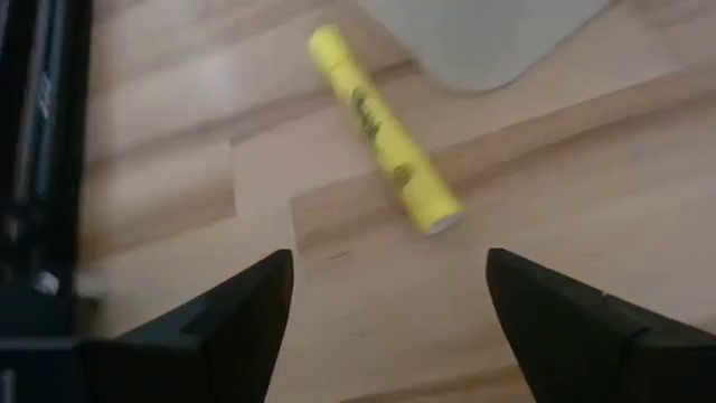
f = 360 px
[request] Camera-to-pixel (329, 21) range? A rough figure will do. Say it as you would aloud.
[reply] Two hundred three millimetres
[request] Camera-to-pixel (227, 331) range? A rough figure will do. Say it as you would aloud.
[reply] Sixty-five millimetres
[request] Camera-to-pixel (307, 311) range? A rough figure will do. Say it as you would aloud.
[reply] One hundred fifty-eight millimetres
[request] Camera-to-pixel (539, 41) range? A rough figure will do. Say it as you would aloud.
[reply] One hundred sixty-five millimetres
